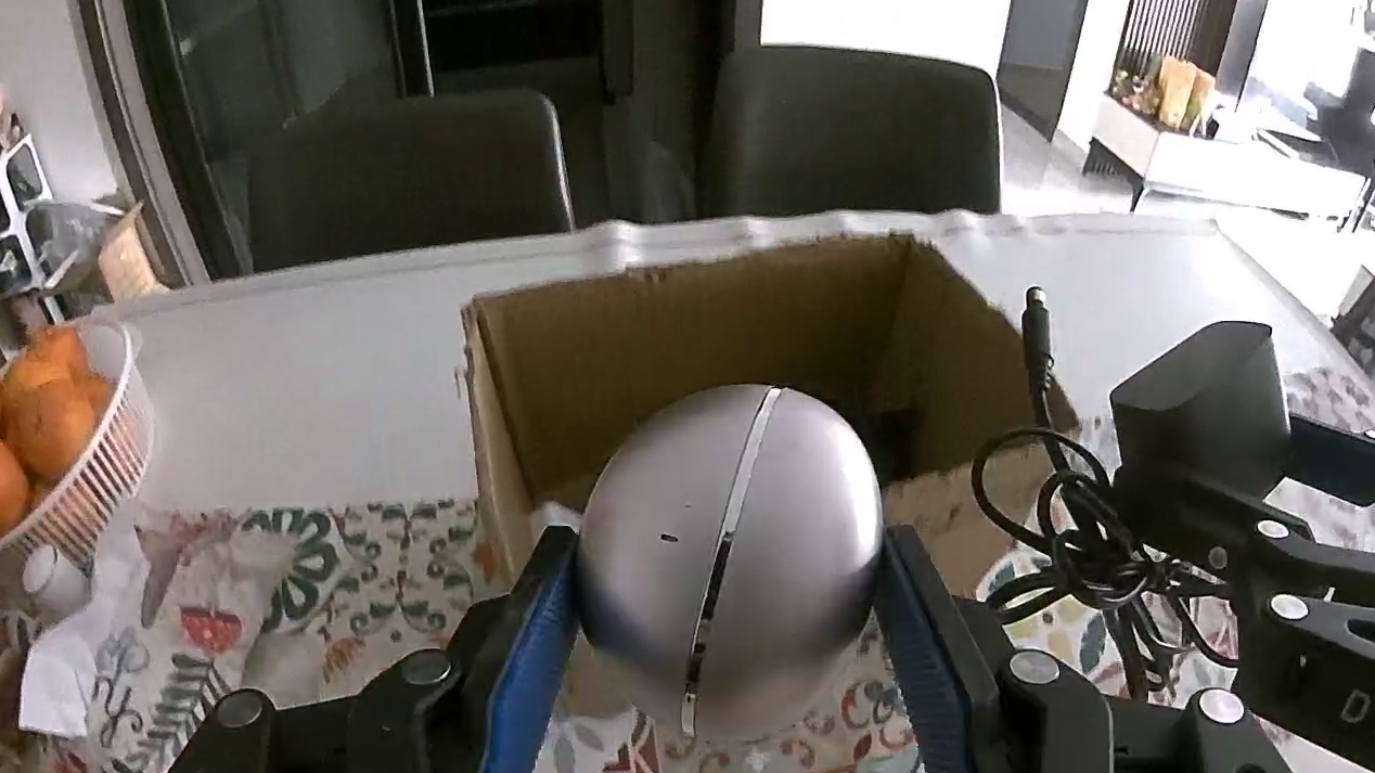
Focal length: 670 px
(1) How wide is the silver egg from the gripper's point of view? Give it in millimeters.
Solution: 49 mm
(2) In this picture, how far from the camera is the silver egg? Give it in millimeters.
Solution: 100 mm
